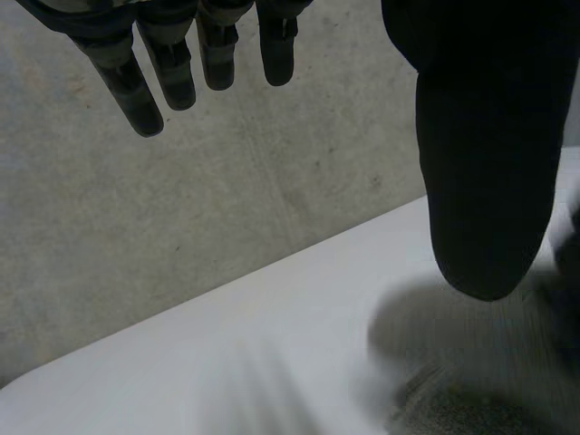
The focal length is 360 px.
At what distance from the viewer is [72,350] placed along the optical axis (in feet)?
2.04

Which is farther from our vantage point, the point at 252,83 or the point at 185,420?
the point at 252,83

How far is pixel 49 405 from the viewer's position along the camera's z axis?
485 millimetres

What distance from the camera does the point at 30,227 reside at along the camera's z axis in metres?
0.57

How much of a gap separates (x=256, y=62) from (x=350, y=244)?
378 millimetres

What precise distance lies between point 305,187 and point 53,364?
0.55 metres

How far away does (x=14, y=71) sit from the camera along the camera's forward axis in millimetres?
534

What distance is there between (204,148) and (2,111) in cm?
30.4

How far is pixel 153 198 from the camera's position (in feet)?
2.05

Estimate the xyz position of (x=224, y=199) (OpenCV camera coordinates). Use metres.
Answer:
(-0.124, -0.039, 0.665)

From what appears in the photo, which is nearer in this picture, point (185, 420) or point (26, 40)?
point (185, 420)

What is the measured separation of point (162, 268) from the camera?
651 millimetres

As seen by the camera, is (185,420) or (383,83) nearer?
(185,420)

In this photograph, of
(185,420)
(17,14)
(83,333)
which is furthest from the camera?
(83,333)

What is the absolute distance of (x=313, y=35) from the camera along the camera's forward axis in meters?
0.67

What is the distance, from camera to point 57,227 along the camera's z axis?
0.59 meters

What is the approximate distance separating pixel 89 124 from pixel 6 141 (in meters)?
0.12

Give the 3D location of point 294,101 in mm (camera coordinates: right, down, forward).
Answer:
(6, -227, 676)

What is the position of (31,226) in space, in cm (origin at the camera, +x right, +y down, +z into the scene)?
(-42.3, 0.9, 57.5)

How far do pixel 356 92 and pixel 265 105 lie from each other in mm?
190

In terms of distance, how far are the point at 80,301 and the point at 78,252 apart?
0.09 meters

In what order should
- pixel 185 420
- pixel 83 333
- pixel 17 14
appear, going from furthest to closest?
pixel 83 333 > pixel 17 14 > pixel 185 420

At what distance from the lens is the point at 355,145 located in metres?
0.73
